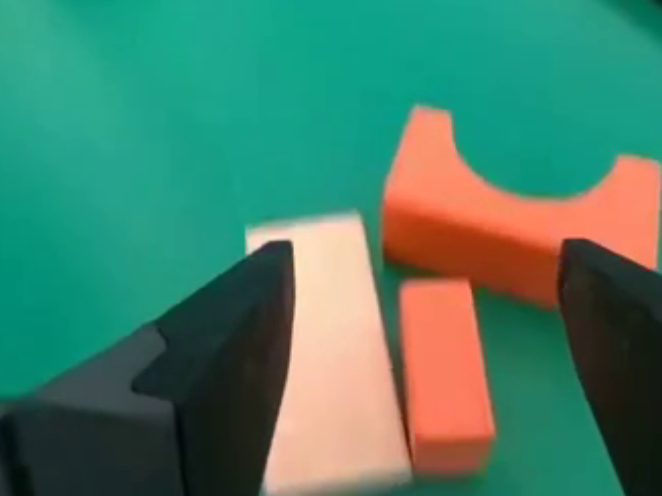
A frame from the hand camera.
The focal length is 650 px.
[request] In this wrist-camera shot, is the cream bar at 326,353 to the right or the left of the small red bar at 444,373?
[reply] Left
[request] Is the small red bar at 444,373 less wide than 3 centimetres? (yes/no)
[reply] Yes
